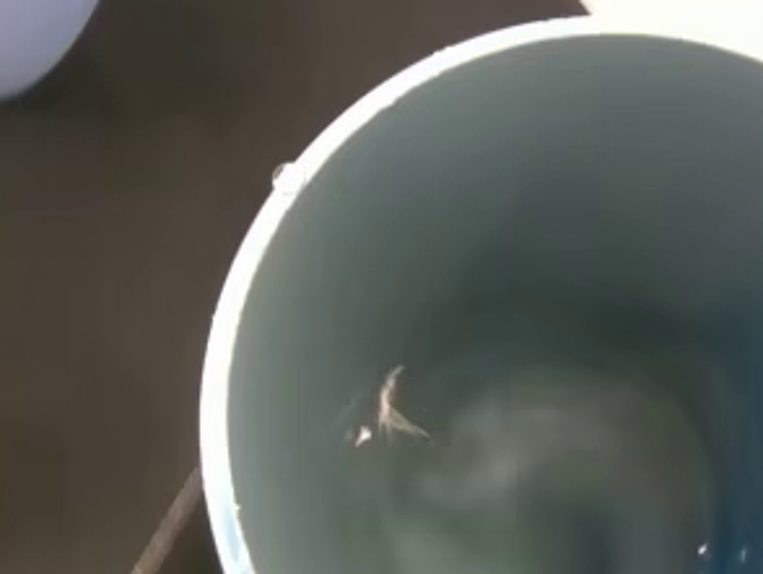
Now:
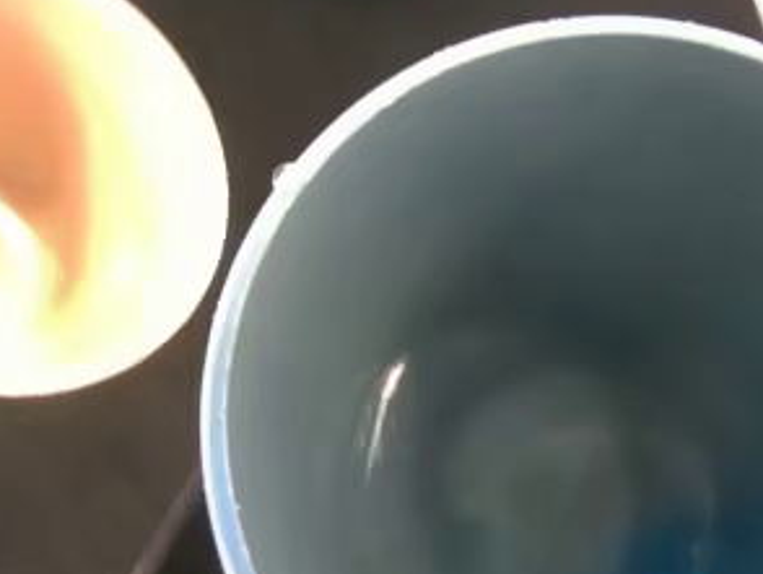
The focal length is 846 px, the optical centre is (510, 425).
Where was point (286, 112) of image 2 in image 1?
[67, 255]
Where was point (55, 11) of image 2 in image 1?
out of view
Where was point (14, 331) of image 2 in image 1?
out of view
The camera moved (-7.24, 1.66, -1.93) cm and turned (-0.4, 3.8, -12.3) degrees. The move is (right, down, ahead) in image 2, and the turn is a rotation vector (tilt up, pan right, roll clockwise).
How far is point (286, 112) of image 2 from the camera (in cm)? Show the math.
Match in image 1: (67, 255)
Lens distortion: small
With the camera's turn undone = (67, 255) rotated by (0.4, -3.8, 12.3) degrees = (42, 142)
Parallax in x = 42 − 286 = -244 px
Pixels from centre = 42 − 510 = -468 px
Depth = (focal length × move right − pixels from centre × move ahead) / parallax = (846 × (-7.24) − (-468) × (-1.93)) / (-244) = (-6125.04 − 903.24) / (-244) = -7028.28 / (-244) = 28.8 cm
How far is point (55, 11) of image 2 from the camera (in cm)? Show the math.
Match in image 1: out of view, so can't triangulate
Depth ≈ 15.9 cm
